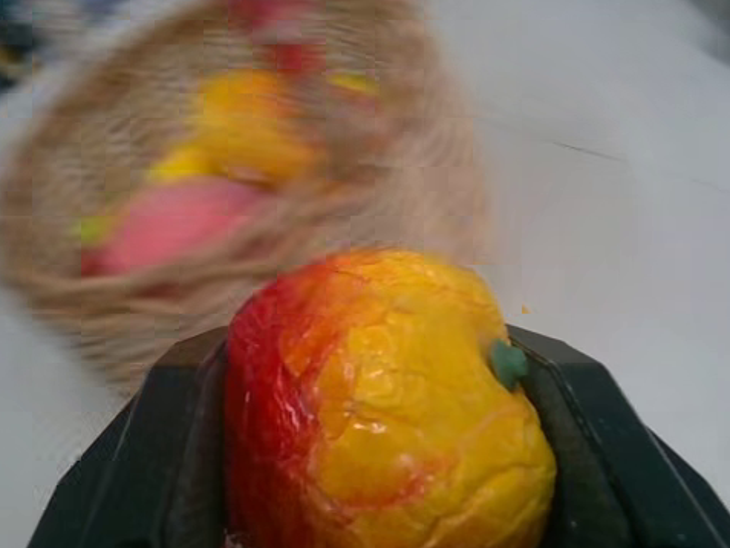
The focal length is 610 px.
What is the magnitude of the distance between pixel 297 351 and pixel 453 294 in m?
0.02

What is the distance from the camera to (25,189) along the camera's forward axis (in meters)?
0.26

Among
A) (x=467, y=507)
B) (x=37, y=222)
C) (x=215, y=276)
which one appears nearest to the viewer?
(x=467, y=507)

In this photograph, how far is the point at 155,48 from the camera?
310 millimetres

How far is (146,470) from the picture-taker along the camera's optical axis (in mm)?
59

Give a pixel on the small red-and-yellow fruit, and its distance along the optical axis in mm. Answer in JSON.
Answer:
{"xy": [380, 429], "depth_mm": 65}

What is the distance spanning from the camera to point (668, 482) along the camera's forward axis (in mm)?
62

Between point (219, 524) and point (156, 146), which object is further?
point (156, 146)

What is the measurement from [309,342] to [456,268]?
1.14 inches

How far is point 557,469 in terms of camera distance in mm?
72

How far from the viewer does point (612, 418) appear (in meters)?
0.07

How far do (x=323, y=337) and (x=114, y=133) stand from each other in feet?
0.91

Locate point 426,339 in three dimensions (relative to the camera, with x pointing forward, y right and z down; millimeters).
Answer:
(74, 7, 8)

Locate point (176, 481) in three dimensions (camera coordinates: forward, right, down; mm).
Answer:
(58, -19, 21)

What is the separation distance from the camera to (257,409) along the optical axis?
71 mm

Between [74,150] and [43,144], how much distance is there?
1.7cm

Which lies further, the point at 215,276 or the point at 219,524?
the point at 215,276

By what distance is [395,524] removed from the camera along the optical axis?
6.3 centimetres
